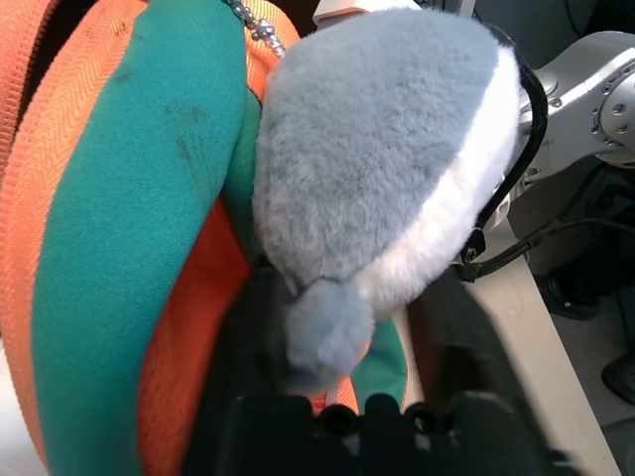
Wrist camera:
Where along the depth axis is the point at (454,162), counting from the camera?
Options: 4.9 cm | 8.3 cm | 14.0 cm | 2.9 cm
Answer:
8.3 cm
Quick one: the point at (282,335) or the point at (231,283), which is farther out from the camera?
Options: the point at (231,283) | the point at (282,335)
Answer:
the point at (231,283)
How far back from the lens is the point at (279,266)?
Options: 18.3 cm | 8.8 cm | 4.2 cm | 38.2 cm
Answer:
8.8 cm
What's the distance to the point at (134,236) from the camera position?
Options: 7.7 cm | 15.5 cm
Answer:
7.7 cm
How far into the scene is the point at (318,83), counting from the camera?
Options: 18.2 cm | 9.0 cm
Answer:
9.0 cm
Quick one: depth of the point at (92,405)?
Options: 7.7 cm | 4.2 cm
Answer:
7.7 cm
